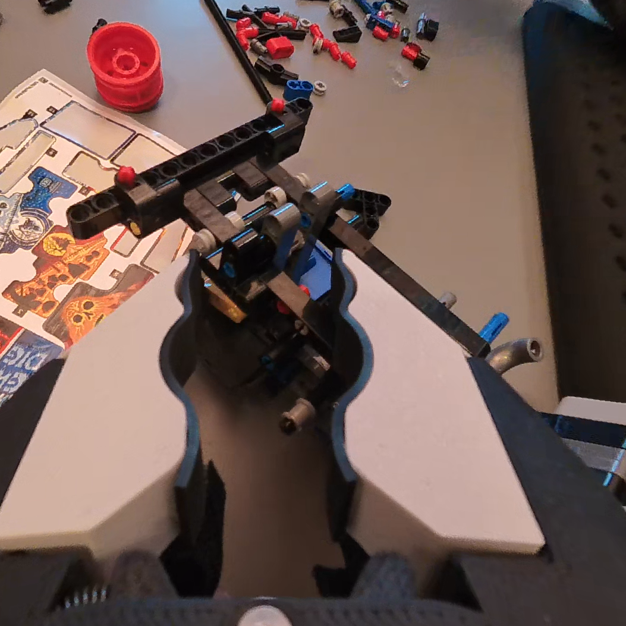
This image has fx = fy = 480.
the surface at (292, 334) depth from viewpoint - 5.5 in
the surface at (49, 151)-the surface at (92, 390) closer to camera - the surface at (92, 390)
the surface at (81, 143) depth (from camera) - 7.7 in
the surface at (328, 104) depth - 10.4 in
line length the surface at (296, 149) to the surface at (81, 143) - 3.8 in
nearest pick (the surface at (296, 149), the surface at (522, 293)) - the surface at (296, 149)
